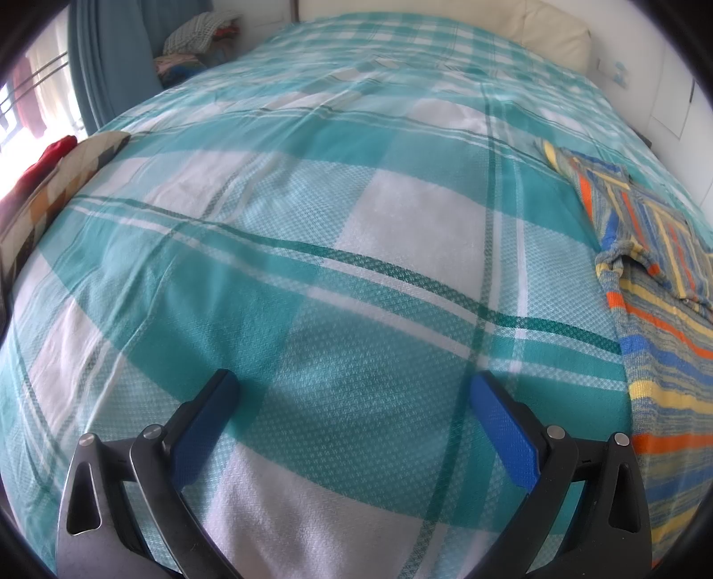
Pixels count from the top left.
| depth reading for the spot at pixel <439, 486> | 7 cm |
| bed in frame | Y |
